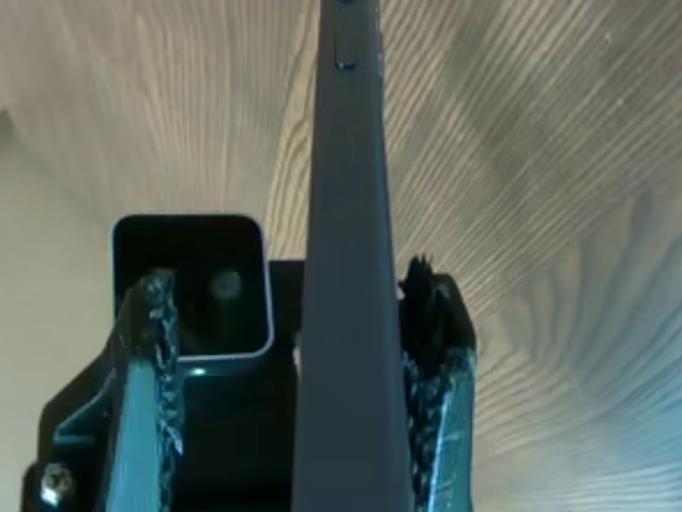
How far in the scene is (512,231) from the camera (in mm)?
349

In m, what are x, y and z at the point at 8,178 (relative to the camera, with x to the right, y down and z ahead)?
(-0.403, -0.092, 0.935)

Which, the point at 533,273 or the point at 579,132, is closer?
the point at 579,132

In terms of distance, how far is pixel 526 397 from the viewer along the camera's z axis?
446 mm

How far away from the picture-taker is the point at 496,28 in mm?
276

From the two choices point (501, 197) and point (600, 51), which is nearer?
point (600, 51)

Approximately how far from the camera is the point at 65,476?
150 mm

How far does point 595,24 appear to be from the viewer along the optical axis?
0.245 metres

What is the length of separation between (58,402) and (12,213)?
0.848 metres

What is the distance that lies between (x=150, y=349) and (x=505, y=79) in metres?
0.220

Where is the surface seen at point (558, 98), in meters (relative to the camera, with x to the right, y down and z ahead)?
(0.080, -0.058, 0.276)

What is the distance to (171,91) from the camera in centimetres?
51.8

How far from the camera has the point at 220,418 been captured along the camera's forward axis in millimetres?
182

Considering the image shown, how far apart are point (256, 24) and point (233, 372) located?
0.806 ft

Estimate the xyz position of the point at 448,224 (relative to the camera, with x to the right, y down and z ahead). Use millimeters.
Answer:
(55, -15, 385)

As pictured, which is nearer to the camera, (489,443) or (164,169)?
(489,443)

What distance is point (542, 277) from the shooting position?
0.356 m

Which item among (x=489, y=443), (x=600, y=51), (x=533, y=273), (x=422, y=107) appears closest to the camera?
(x=600, y=51)

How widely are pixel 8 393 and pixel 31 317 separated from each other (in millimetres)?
94

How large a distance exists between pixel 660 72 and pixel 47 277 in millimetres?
825

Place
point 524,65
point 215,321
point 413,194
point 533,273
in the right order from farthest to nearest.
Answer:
point 413,194 → point 533,273 → point 524,65 → point 215,321

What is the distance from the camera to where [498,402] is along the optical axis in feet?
1.578

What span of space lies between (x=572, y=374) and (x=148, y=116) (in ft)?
1.202
